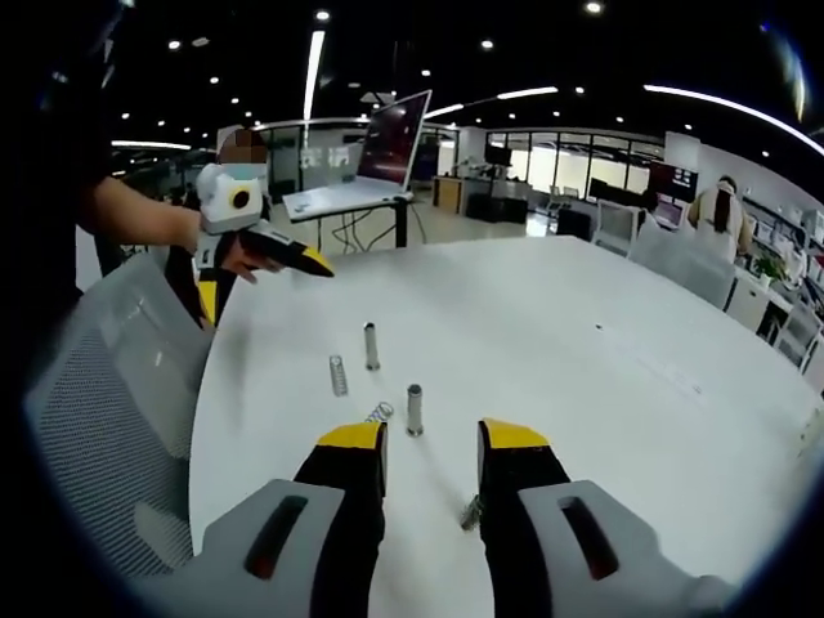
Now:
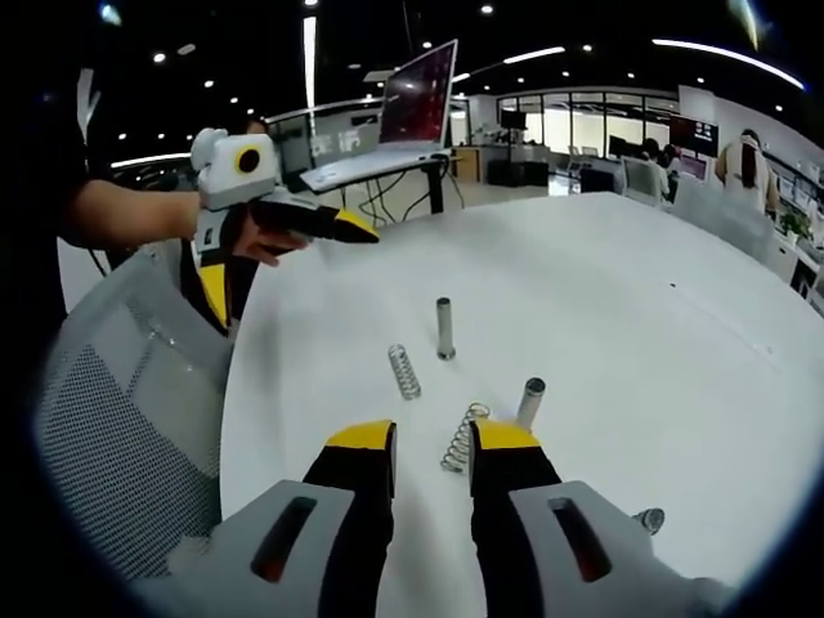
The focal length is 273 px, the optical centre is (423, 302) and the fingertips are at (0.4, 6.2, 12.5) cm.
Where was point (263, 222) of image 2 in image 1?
[247, 247]
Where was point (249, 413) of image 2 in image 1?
[221, 405]
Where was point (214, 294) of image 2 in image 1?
[207, 307]
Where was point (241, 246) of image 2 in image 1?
[228, 262]
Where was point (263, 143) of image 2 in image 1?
[253, 186]
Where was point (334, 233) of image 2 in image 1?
[301, 265]
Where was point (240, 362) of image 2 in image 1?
[215, 363]
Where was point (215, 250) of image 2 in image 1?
[210, 268]
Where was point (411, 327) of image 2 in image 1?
[352, 345]
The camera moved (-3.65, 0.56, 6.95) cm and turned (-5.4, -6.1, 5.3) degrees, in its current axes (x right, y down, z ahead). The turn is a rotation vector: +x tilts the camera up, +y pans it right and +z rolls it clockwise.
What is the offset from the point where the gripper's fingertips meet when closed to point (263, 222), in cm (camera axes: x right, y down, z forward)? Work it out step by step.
Match in image 1: (247, 247)
Lens distortion: too large to triangulate
Depth by eye ≈ 22.3 cm
Right of the camera ≈ -15.5 cm
Down from the camera ≈ -7.8 cm
Offset = (right, down, depth) - fingertips = (-15.5, -7.8, 22.3) - (0.4, 6.2, 12.5) = (-15.9, -14.0, 9.8) cm
Would closing now pinch that exact spot? no
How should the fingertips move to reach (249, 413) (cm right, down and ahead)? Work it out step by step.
Match in image 1: (221, 405)
Lens distortion: too large to triangulate
Depth by eye ≈ 19.3 cm
Right of the camera ≈ -15.6 cm
Down from the camera ≈ 10.0 cm
Offset = (right, down, depth) - fingertips = (-15.6, 10.0, 19.3) - (0.4, 6.2, 12.5) = (-16.0, 3.8, 6.8) cm
Would closing now pinch that exact spot? no
